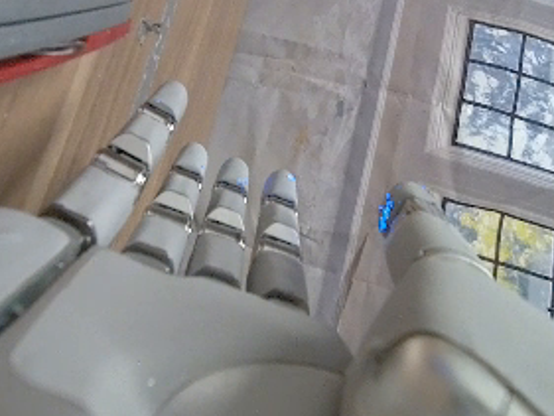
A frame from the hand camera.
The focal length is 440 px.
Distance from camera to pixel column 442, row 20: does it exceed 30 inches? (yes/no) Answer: no
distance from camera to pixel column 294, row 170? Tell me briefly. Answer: Depth: 21.4 inches.
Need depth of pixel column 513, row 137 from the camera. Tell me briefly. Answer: Around 22.0 inches.
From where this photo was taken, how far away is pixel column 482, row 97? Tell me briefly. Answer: It's 22.3 inches away.
